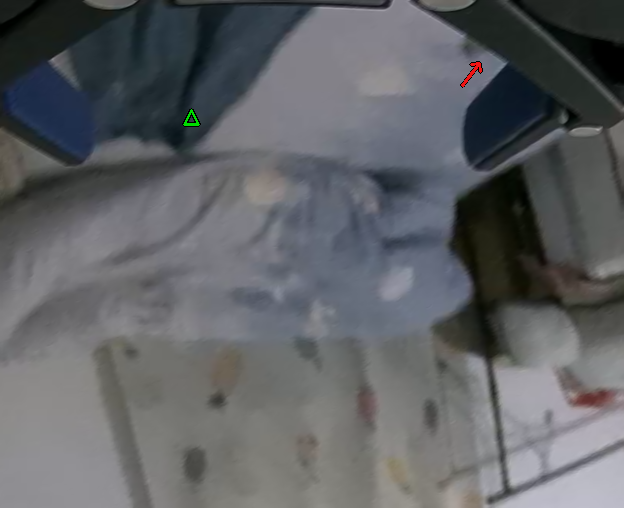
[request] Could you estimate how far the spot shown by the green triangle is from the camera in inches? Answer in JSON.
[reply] {"value_in": 32.6}
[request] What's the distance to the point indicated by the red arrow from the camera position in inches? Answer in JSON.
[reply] {"value_in": 33.3}
